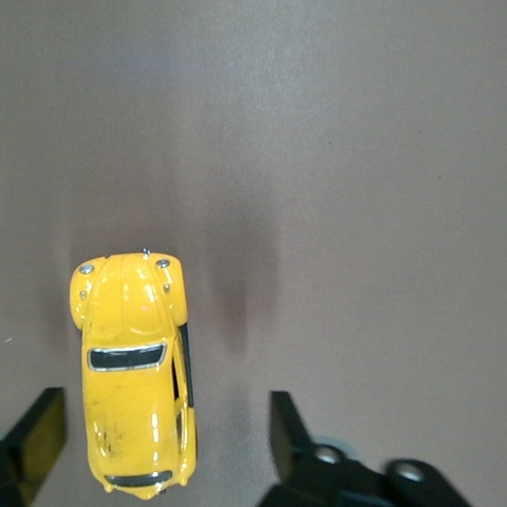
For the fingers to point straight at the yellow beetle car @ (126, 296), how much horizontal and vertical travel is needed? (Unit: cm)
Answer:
left 1.6 cm, up 4.6 cm
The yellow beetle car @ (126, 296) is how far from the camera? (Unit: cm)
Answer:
15.1 cm
